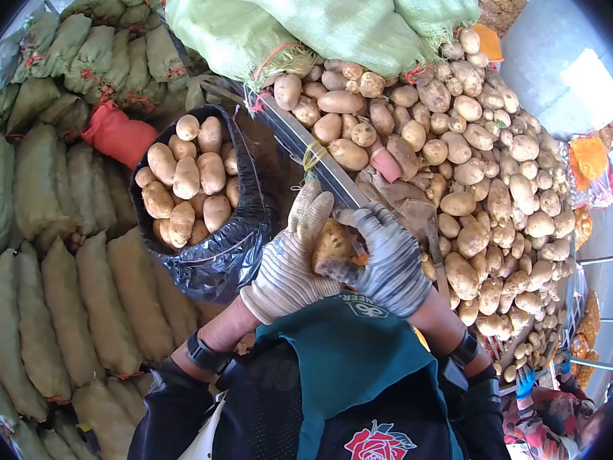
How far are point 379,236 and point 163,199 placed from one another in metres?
0.55

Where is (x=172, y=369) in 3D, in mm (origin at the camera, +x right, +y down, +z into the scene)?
(-179, 187, 237)

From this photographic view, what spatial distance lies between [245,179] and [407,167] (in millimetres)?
389

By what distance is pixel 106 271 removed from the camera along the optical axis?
83.4 centimetres

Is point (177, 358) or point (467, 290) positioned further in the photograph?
point (467, 290)

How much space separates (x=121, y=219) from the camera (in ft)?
3.57

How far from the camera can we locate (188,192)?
0.53m

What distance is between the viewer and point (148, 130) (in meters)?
1.09

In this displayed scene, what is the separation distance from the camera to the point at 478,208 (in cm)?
47.6

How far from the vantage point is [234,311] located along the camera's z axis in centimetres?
26.7

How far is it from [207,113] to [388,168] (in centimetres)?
52.4

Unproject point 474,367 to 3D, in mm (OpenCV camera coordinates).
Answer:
(239, 189, 224)

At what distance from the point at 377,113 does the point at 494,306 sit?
0.54 m

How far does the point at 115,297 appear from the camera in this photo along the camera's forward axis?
0.81 m

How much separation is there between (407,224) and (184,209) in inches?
20.76

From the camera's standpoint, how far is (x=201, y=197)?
58.7 cm

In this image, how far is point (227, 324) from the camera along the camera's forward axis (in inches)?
10.28

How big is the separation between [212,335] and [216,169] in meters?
0.44

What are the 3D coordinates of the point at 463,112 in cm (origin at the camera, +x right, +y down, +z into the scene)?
(36.9, -27.5, 40.8)
